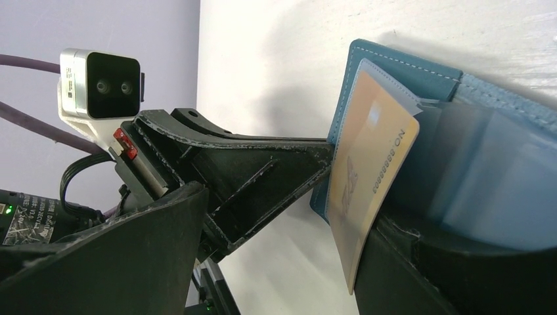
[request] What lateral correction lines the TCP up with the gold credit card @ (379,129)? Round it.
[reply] Roughly 0.04 metres right.
